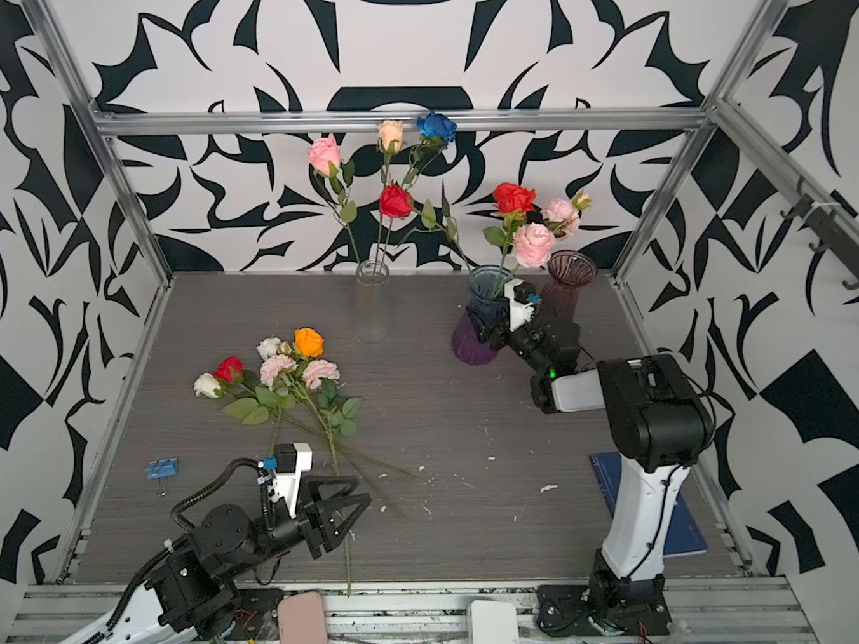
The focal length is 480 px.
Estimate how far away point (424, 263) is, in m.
1.286
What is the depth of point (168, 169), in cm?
105.1
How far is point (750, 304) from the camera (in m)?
0.862
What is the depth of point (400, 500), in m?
0.876
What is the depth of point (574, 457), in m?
0.924
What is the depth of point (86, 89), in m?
0.919
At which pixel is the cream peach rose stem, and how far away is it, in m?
(390, 133), 0.872 m
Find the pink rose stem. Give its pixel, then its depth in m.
(323, 155), 0.794 m
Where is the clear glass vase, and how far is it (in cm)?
(372, 301), 103.9 cm
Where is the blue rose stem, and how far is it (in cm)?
(435, 129), 86.6 cm
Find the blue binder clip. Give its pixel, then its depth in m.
(159, 469), 0.875 m
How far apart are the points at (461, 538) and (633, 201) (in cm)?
85.6
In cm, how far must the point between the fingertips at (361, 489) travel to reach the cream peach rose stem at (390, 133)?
61.3
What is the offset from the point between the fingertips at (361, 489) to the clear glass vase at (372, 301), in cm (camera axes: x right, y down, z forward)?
1.4, -28.7, 34.0
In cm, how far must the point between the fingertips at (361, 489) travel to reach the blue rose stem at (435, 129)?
62.7
